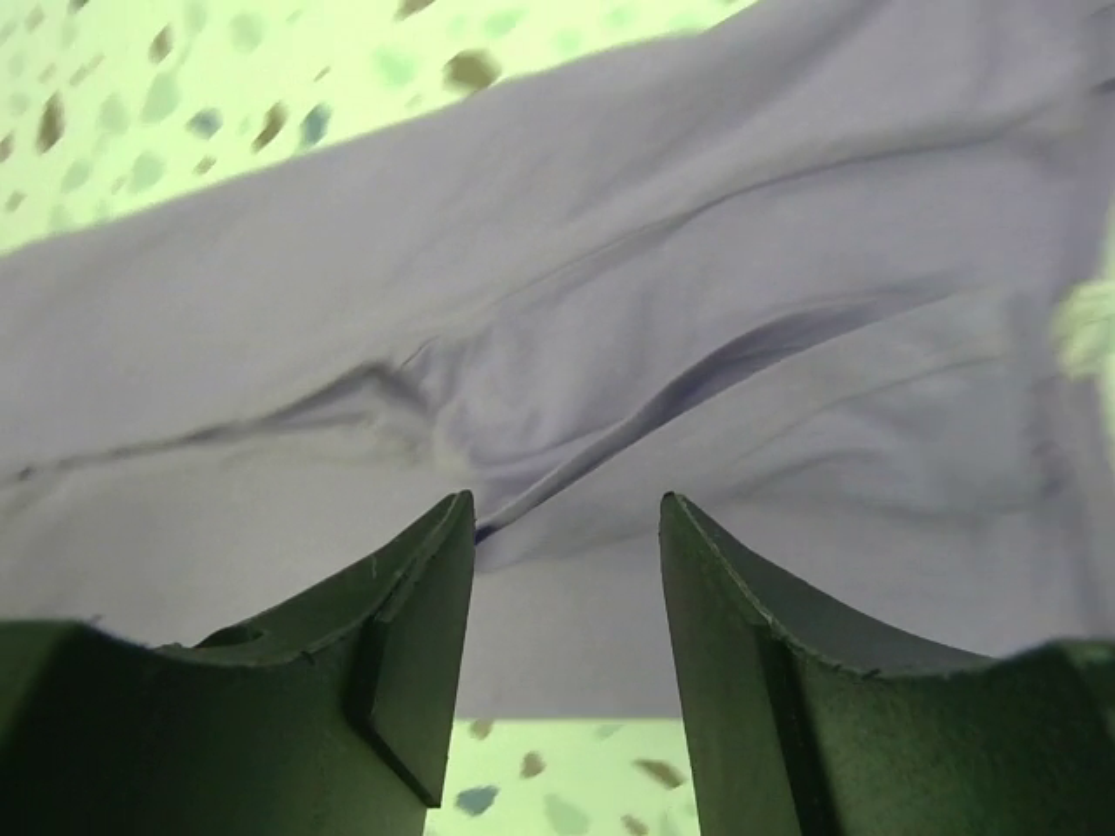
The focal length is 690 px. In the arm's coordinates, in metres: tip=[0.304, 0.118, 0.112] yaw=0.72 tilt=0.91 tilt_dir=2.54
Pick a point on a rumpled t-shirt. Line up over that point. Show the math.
Rumpled t-shirt: at (699, 314)
Going straight down, the gripper lands at: (649, 480)
Gap right in the image ≈ 0.016 m
Gap up in the image ≈ 0.058 m
Image right, in the arm's axes = (cos(yaw), sin(yaw)) = (cos(0.72), sin(0.72)) = (0.752, 0.659)
Image up, in the arm's axes = (-sin(yaw), cos(yaw)) = (-0.659, 0.752)
Move = gap right · image right + gap up · image up = 0.016 · (0.752, 0.659) + 0.058 · (-0.659, 0.752) = (-0.026, 0.054) m
Target = tip + move = (0.304, 0.118) + (-0.026, 0.054) = (0.278, 0.172) m
Distance to move = √((-0.026)² + 0.054²) = 0.060 m
Lined up to begin with (within 0.02 m)? 0.060 ≥ 0.02, so no
